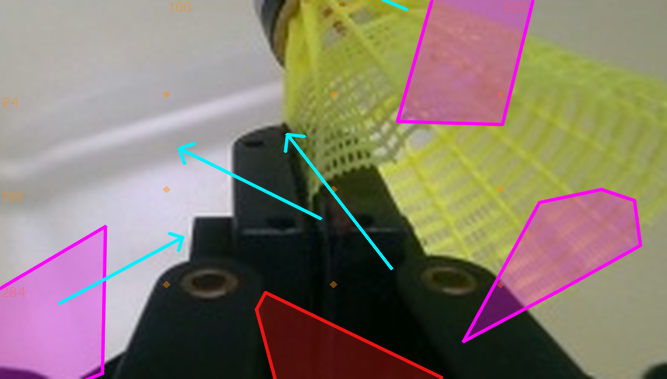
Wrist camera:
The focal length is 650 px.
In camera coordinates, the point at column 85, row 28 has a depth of 22.1 centimeters.
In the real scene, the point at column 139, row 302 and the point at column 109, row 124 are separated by 7.0 centimeters, point to point.
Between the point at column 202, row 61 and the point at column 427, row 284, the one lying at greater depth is the point at column 202, row 61.
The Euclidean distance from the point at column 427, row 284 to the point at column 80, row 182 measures 19.5 centimeters.
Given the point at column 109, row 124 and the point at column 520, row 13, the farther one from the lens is the point at column 520, row 13.
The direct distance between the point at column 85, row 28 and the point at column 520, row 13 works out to 18.3 centimeters.
